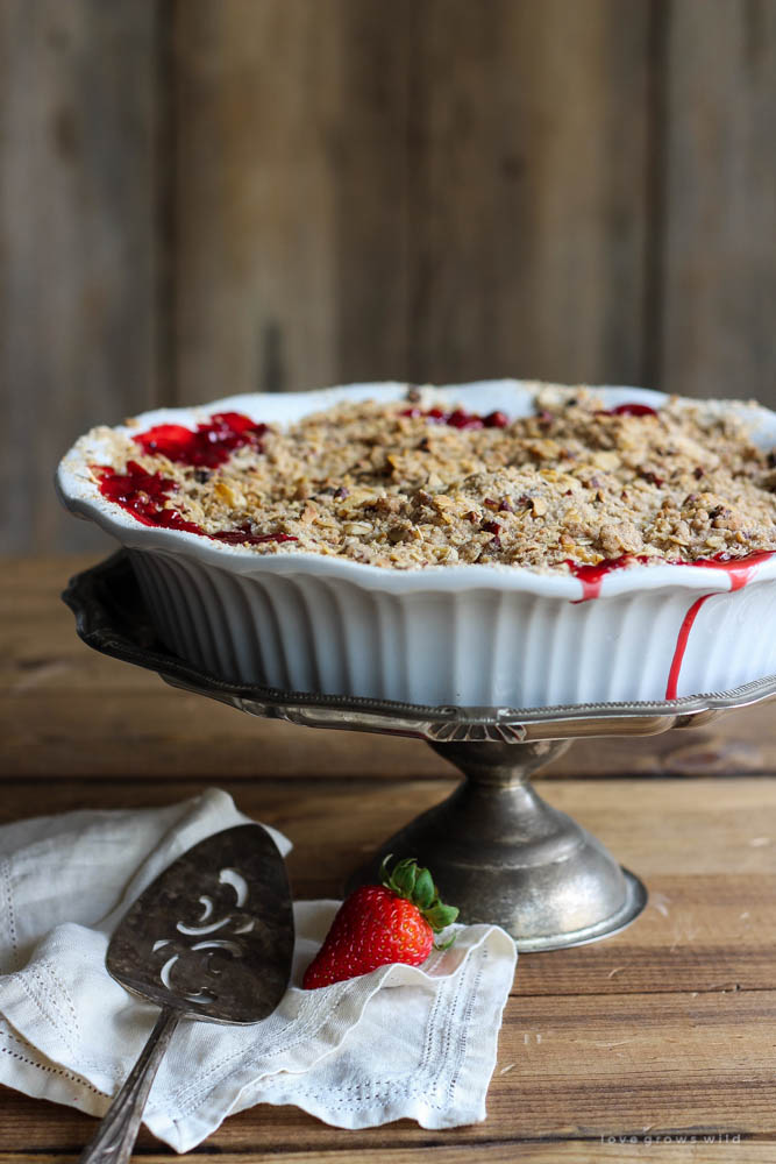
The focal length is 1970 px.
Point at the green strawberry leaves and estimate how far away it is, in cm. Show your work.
Position in the image: (419, 893)
Edge pixels: (386, 857), (454, 939)
Size in pixels = sqrt((454 - 386)**2 + (939 - 857)**2) = 107 px
Actual size ~ 3.0 cm
Distance = focal length * actual size / size in pixels = 1970 * 3.0 / 107 = 55.2 cm
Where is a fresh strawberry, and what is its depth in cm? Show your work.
Position in the image: (382, 925)
Edge pixels: (303, 984), (435, 887)
Size in pixels = sqrt((435 - 303)**2 + (984 - 887)**2) = 164 px
Actual size ~ 4.4 cm
Distance = focal length * actual size / size in pixels = 1970 * 4.4 / 164 = 52.9 cm
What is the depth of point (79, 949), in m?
0.538
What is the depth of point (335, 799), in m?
0.675
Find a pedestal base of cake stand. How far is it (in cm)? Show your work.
Position in the image: (515, 852)
Edge pixels: (432, 745), (623, 927)
Size in pixels = sqrt((623 - 432)**2 + (927 - 745)**2) = 264 px
Actual size ~ 7.9 cm
Distance = focal length * actual size / size in pixels = 1970 * 7.9 / 264 = 59.0 cm
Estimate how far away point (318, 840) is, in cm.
64.1
